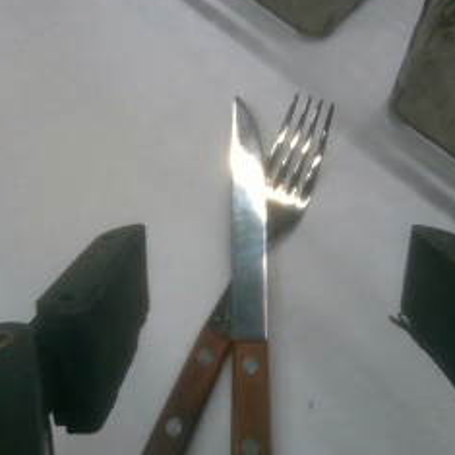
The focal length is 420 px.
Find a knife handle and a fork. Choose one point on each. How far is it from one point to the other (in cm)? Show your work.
Knife handle: at (250, 353), depth ≈ 15.8 cm
Fork: at (293, 159), depth ≈ 19.2 cm
Offset across the image ≈ 8.0 cm
Depth offset = 19.2 − 15.8 = 3.4 cm
Distance = √(offset across the image² + depth offset²) = √(8.0² + 3.4²) = 8.7 cm
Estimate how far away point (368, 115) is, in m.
0.196
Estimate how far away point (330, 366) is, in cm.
16.4
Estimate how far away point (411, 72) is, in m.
0.165
